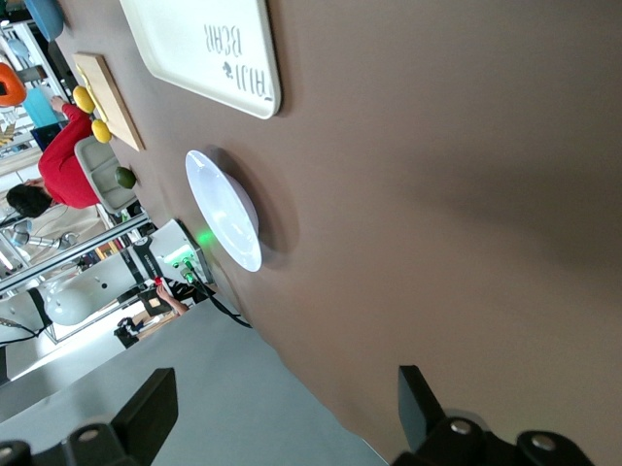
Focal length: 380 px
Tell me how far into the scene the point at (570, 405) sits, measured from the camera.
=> 276 mm
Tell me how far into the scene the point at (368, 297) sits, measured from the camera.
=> 440 mm
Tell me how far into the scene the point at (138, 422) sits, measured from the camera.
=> 116 mm
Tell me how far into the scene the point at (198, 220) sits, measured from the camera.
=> 917 mm
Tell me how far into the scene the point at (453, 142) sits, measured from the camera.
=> 247 mm
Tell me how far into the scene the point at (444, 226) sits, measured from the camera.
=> 290 mm
